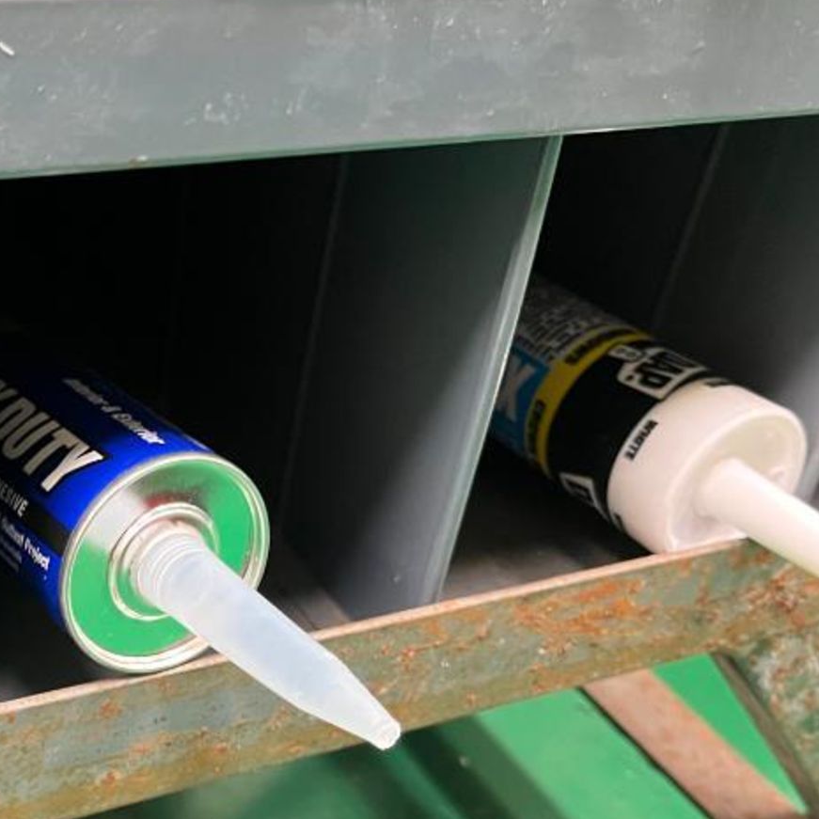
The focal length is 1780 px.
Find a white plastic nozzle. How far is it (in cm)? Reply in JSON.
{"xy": [252, 632], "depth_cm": 35.5}
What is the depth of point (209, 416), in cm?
48.8
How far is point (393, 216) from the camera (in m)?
0.405
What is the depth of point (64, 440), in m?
0.383
